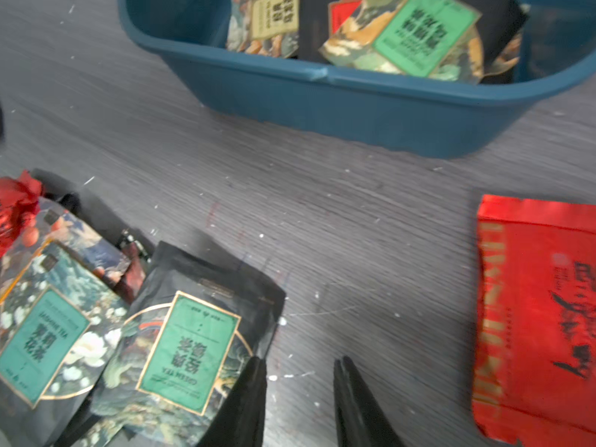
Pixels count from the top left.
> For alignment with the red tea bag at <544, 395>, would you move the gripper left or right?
Right.
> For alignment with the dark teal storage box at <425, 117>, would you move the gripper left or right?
Right.
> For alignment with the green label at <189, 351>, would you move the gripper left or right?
Left.
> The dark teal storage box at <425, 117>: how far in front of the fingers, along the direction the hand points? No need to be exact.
6 cm.
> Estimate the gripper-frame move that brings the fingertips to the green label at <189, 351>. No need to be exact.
6 cm to the left / 2 cm down / 2 cm forward.
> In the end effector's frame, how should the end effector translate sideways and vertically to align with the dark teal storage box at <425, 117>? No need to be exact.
5 cm to the right / 8 cm up.
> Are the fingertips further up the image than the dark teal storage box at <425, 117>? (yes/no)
No.
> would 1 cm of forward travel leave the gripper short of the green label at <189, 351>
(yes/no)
Yes.
